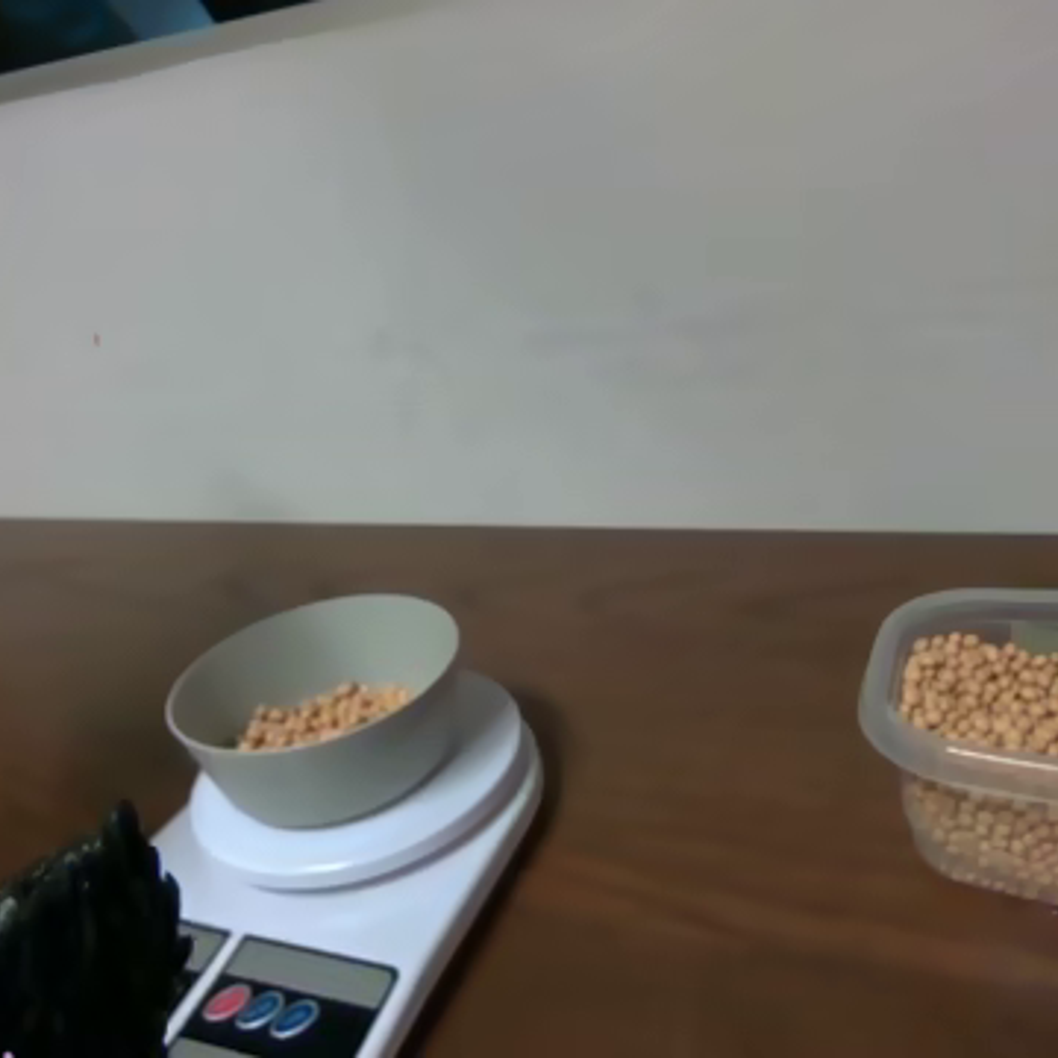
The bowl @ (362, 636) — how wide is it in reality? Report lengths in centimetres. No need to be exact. 10
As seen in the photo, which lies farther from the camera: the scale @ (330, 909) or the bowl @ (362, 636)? bowl
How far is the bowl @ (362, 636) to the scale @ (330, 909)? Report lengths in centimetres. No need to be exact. 13
